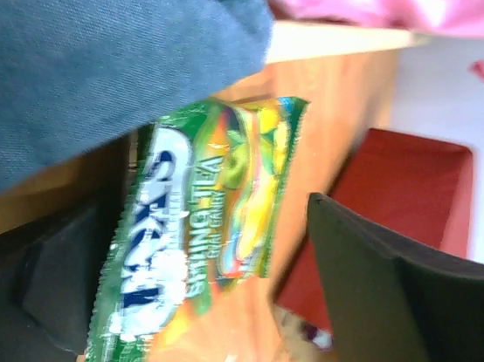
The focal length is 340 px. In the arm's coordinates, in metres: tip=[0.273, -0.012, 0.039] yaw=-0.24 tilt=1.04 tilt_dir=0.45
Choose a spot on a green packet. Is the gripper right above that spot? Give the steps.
Green packet: at (195, 233)
Where the gripper would land: (201, 194)
Error right in the picture ≈ -0.003 m
Error up in the picture ≈ -0.018 m
Picture right, in the arm's axes = (cos(yaw), sin(yaw)) = (cos(-0.24), sin(-0.24)) = (0.971, -0.238)
Picture up, in the arm's axes = (-sin(yaw), cos(yaw)) = (0.238, 0.971)
Move = error right * picture right + error up * picture up = -0.003 * (0.971, -0.238) + (-0.018) * (0.238, 0.971) = (-0.007, -0.017) m
Target = tip + move = (0.273, -0.012) + (-0.007, -0.017) = (0.266, -0.029) m
Distance to move = sqrt((-0.007)^2 + (-0.017)^2) = 0.018 m
Lined up (within 0.02 m)? 0.018 < 0.02, so yes
